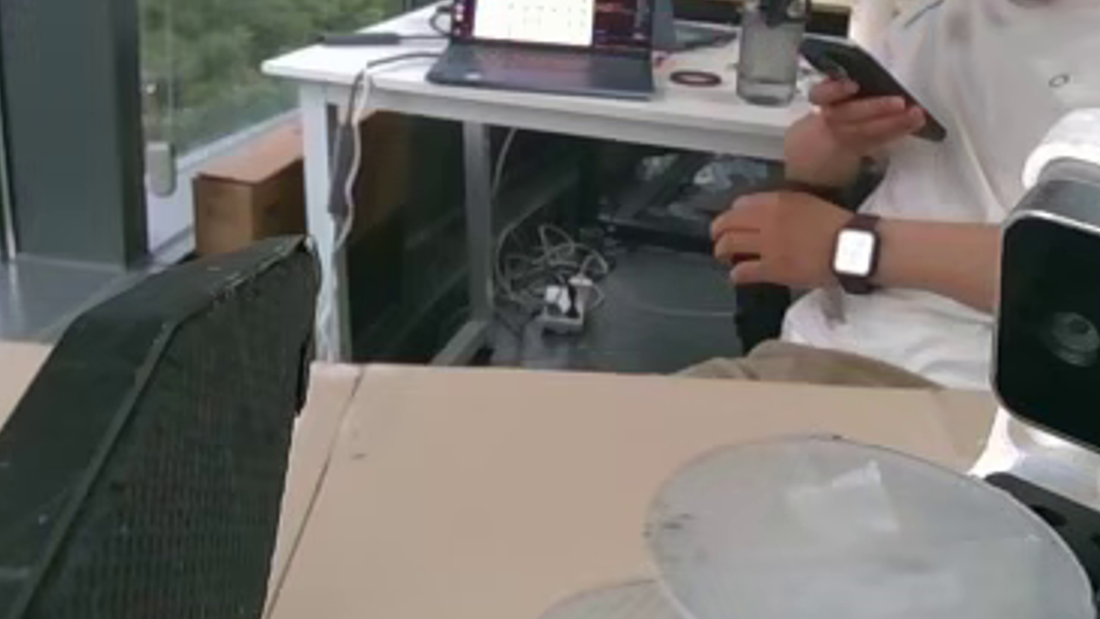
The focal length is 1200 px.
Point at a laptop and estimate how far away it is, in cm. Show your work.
Position in the image: (551, 10)
Edge pixels: (456, 1), (651, 13)
Size in pixels = sqrt((651 - 456)^2 + (13 - 1)^2) = 195 px
Real size: about 25.8 cm
Distance = focal length * real size / size in pixels = 1200 * 25.8 / 195 = 158.8 cm
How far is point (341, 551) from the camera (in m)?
0.483
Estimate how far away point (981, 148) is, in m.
1.086
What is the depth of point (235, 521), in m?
0.082
